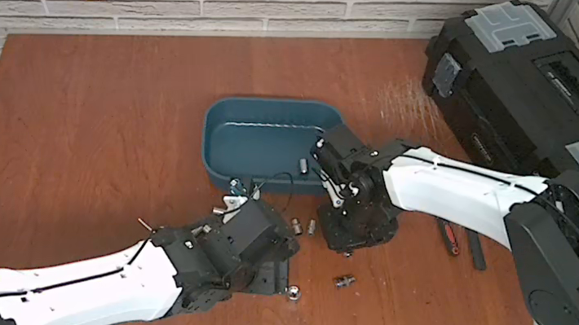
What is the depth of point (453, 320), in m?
0.870
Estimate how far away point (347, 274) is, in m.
0.912
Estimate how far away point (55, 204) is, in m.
0.987
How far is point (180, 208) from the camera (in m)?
0.977
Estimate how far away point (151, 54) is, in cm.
120.2
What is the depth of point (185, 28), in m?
1.261
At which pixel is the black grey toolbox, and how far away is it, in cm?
(501, 75), 95.4 cm
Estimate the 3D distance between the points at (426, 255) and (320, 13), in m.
0.531
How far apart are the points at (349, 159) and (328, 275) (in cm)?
24.2
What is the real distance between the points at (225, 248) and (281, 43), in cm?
65.7
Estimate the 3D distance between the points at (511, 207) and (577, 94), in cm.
49.4
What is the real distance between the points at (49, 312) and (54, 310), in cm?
0.4
